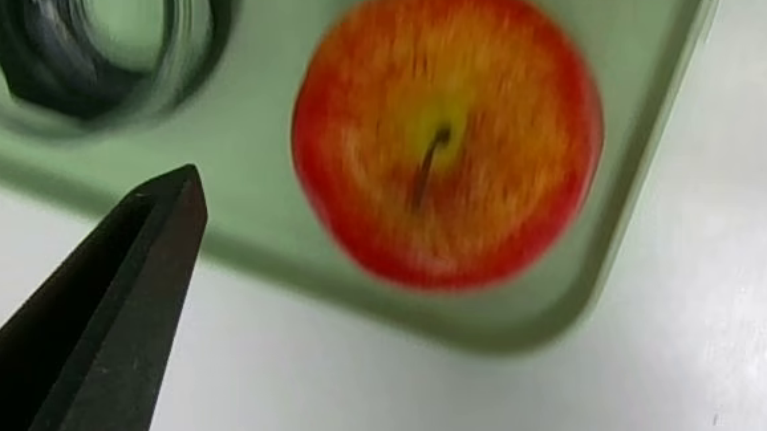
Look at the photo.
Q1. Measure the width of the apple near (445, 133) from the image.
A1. around 2.8 inches

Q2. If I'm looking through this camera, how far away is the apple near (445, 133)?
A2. around 7.6 inches

